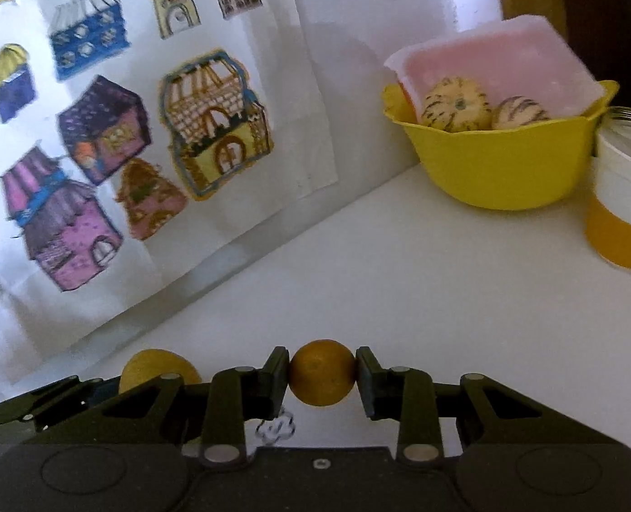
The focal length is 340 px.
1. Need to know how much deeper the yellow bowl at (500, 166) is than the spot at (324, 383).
approx. 8.4 centimetres
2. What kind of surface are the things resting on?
They are resting on a plain white surface.
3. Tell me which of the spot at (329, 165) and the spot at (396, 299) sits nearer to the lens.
the spot at (396, 299)
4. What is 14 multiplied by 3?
It is 42.
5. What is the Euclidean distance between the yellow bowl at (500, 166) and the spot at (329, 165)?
approx. 15.6 centimetres
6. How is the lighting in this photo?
The lighting is fairly dim and soft, with a brighter patch near the top.
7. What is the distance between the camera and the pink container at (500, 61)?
approx. 21.2 centimetres
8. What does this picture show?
A black two-fingered gripper holds a small round orange object above a white surface, with a yellow bowl, a jar and a sheet with colourful drawings of houses nearby.
